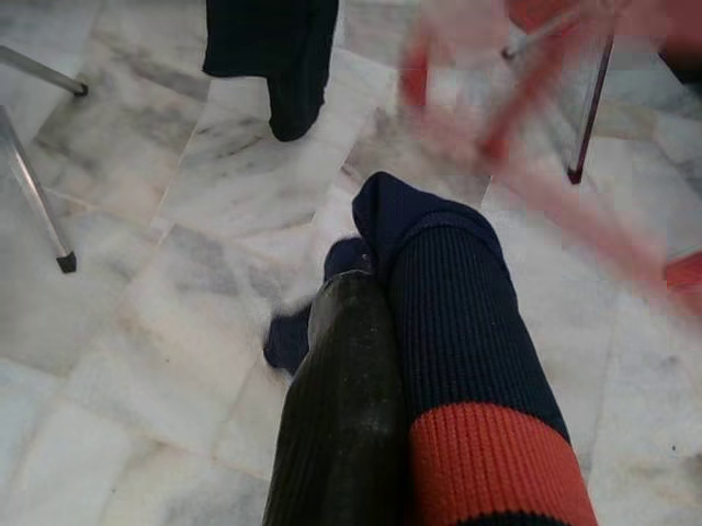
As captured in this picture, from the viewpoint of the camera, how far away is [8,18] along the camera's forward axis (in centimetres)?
104.1

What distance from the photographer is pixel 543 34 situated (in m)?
1.049

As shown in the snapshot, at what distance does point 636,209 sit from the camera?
987 millimetres

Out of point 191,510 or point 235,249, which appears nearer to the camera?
point 191,510

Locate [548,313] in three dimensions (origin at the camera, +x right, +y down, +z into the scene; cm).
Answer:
(37.8, 10.6, 86.0)

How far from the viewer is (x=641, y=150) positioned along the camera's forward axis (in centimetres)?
106.6

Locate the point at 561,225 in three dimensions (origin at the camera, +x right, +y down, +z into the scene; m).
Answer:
(0.442, -0.074, 0.947)

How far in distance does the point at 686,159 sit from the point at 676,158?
2.7cm

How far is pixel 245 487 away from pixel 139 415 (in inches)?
7.82

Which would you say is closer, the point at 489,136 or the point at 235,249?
the point at 235,249

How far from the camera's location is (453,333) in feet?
0.201

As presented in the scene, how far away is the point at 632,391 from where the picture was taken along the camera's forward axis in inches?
32.11

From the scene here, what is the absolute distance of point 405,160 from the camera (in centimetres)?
95.9

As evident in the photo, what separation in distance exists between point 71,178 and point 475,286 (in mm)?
990

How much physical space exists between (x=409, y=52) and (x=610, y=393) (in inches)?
35.19

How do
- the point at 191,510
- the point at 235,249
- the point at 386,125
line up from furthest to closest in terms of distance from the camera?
the point at 386,125 > the point at 235,249 > the point at 191,510

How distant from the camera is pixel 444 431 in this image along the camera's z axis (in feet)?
0.183

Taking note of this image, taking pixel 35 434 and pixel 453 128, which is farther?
pixel 453 128

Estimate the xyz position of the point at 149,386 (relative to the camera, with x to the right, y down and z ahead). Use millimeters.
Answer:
(-330, 204, 707)

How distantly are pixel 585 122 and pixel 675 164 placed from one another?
12.56 inches

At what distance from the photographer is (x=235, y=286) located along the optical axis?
0.796 metres

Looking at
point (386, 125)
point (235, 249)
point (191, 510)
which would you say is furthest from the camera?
point (386, 125)

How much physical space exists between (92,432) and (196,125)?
61.9cm
